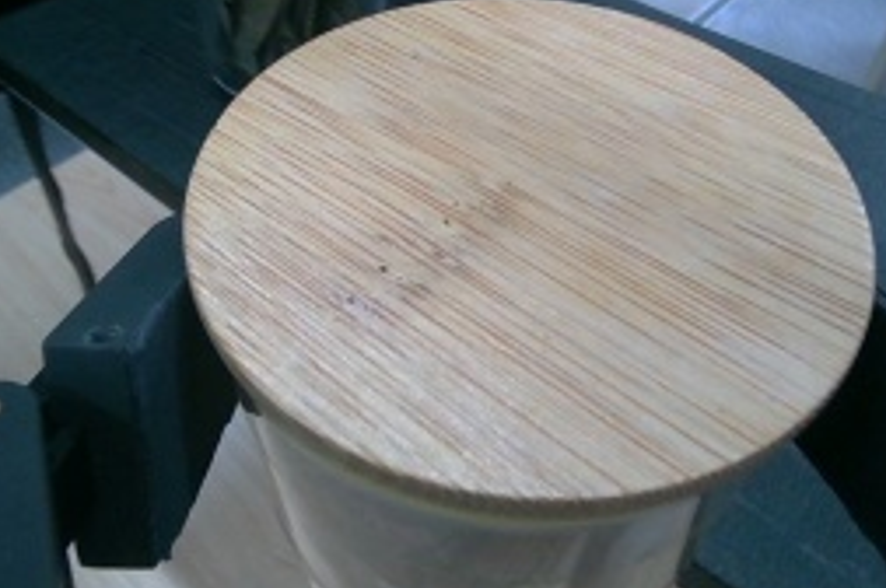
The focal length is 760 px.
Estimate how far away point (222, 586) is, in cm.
36.6
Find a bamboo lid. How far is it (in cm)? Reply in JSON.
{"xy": [530, 239], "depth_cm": 7.4}
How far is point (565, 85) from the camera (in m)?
0.090
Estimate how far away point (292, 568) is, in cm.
37.0
